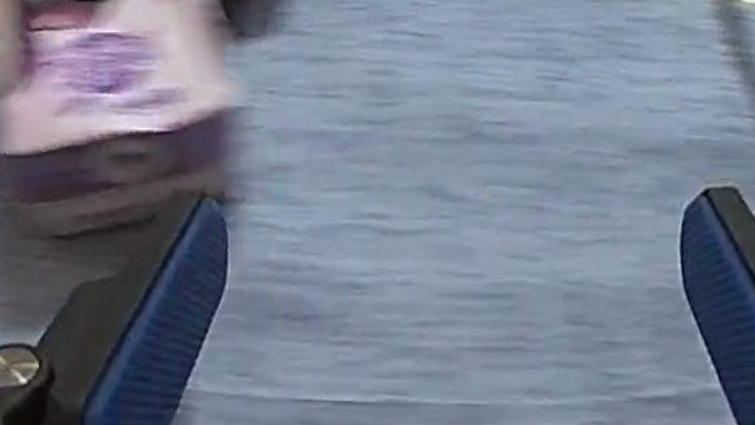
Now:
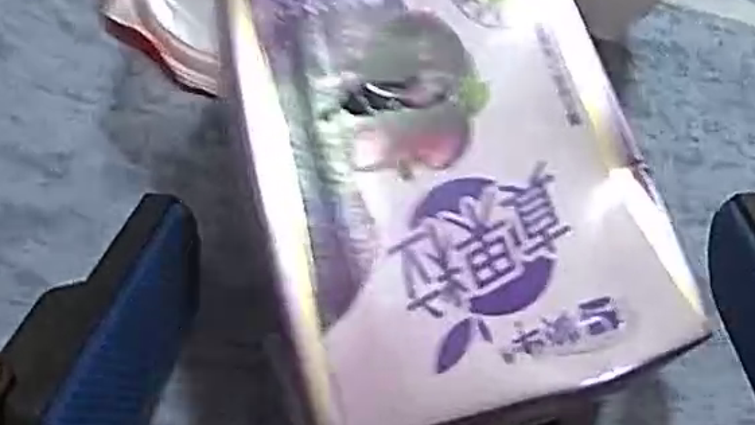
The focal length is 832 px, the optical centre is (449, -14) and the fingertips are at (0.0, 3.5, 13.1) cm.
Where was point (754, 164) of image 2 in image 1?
[370, 58]
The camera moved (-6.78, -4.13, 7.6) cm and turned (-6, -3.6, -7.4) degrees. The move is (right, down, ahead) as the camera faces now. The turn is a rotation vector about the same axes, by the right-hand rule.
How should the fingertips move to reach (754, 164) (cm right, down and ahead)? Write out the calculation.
Match in image 1: (370, 58)
Lens distortion: large, but it has little effect on this depth
Without the rotation = (370, 58) rotated by (6, 3.6, 7.4) degrees = (420, -37)
Parallax in x = 420 - 754 = -334 px
Pixels from centre = 420 - 449 = -29 px
Depth = (focal length × move right - pixels from centre × move ahead) / parallax = (832 × (-6.78) - (-29) × 7.6) / (-334) = (-5640.96 - (-220.4)) / (-334) = -5420.56 / (-334) = 16.2 cm
Right of the camera ≈ 6.4 cm
Down from the camera ≈ 3.7 cm
Offset = (right, down, depth) - fingertips = (6.4, 3.7, 16.2) - (0.0, 3.5, 13.1) = (6.4, 0.2, 3.1) cm
Is that point where the fingertips would close? no
